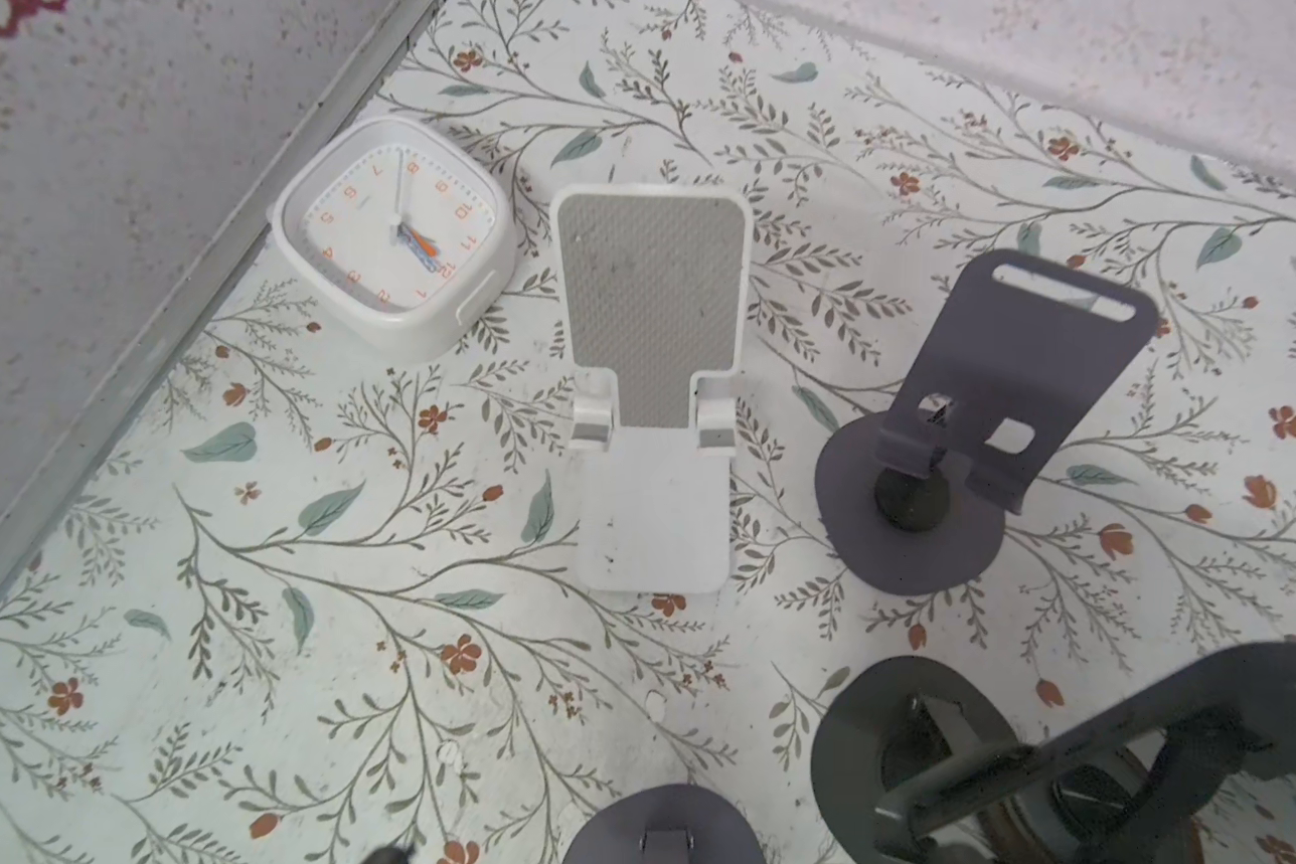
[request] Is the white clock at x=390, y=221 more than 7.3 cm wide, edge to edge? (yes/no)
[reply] yes
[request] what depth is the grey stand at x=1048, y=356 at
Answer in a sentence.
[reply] Along the camera's viewing axis, the grey stand at x=1048, y=356 is 21.4 cm out.
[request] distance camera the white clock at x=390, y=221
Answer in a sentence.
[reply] The depth of the white clock at x=390, y=221 is 30.9 cm.
